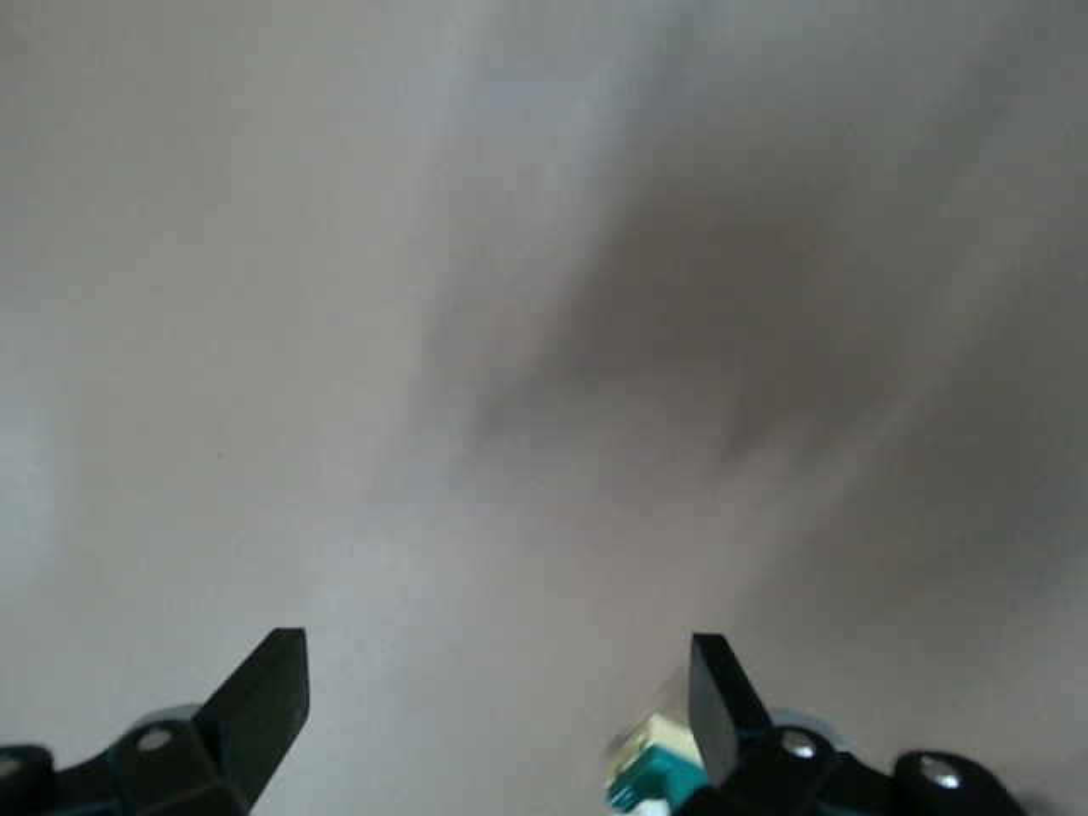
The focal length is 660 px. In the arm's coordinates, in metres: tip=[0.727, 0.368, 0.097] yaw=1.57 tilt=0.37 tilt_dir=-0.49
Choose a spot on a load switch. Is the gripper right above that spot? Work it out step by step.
Load switch: pixel (662, 774)
Going straight down, the gripper lands at: (563, 455)
Gap right in the image ≈ 0.047 m
Gap up in the image ≈ -0.148 m
Image right, in the arm's axes = (cos(yaw), sin(yaw)) = (cos(1.57), sin(1.57)) = (0.001, 1.000)
Image up, in the arm's axes = (-sin(yaw), cos(yaw)) = (-1.000, 0.001)
Move = gap right · image right + gap up · image up = 0.047 · (0.001, 1.000) + (-0.148) · (-1.000, 0.001) = (0.148, 0.047) m
Goal = tip + move = (0.727, 0.368) + (0.148, 0.047) = (0.875, 0.415) m
Length of the move = √(0.148² + 0.047²) = 0.155 m
Lined up (within 0.02 m)? 0.155 ≥ 0.02, so no
